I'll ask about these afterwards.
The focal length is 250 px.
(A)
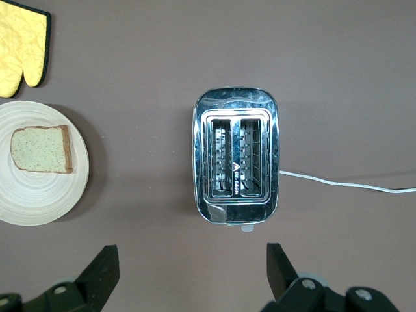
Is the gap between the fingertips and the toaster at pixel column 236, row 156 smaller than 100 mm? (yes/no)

no

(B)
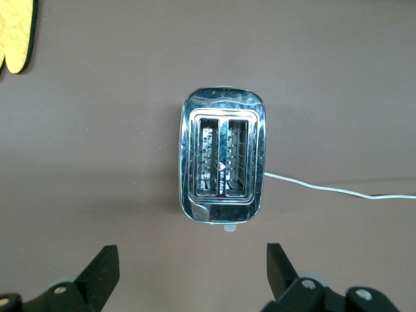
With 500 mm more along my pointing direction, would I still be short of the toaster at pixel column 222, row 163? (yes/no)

no

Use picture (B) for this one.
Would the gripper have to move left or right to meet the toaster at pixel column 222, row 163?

I'd say right.

